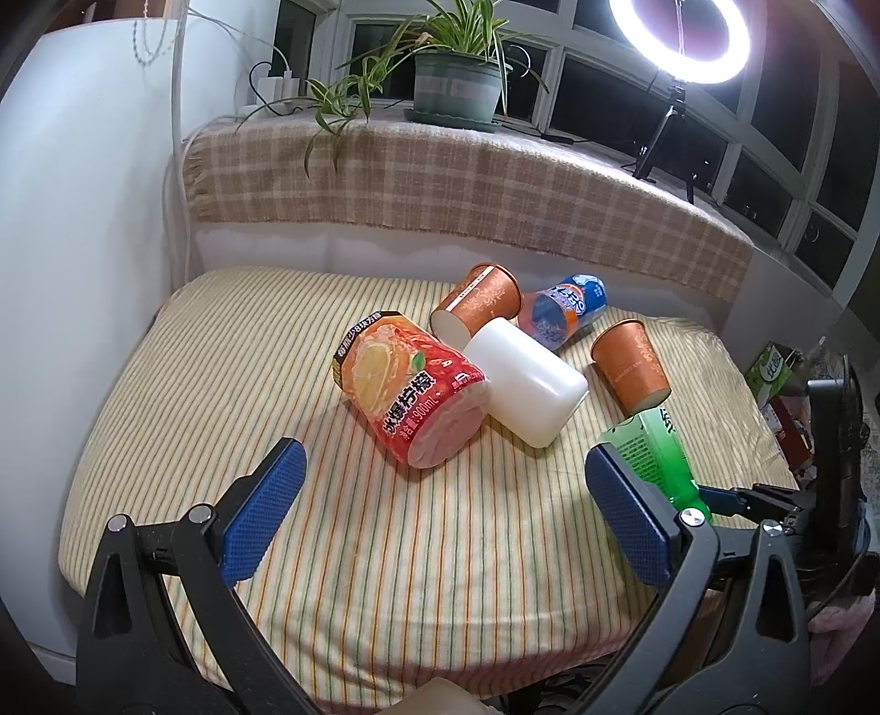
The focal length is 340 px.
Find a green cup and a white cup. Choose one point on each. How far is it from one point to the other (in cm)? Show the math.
Green cup: pixel (646, 440), depth ≈ 18.8 cm
White cup: pixel (536, 390), depth ≈ 23.8 cm
Difference across the image ≈ 7.2 cm
Depth difference = 23.8 - 18.8 = 5.0 cm
Total distance = sqrt(difference across the image^2 + depth difference^2) = sqrt(7.2^2 + 5.0^2) = 8.8 cm
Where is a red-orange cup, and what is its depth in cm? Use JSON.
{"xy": [625, 356], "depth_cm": 30.5}
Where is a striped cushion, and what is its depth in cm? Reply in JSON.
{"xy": [481, 572], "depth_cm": 18.7}
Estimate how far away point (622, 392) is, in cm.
30.3
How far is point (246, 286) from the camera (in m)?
0.378
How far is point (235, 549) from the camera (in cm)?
6.0
